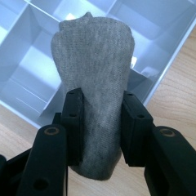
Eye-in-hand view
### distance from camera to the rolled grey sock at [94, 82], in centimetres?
Looks like 8.5 centimetres.

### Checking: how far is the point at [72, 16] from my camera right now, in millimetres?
Close to 206 millimetres.

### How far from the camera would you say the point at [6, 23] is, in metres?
It's about 0.195 metres away.

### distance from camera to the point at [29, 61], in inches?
Approximately 7.8 inches.

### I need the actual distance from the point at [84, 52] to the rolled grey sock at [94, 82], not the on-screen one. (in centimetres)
Looks like 1.5 centimetres.

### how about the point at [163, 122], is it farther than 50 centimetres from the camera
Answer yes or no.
No

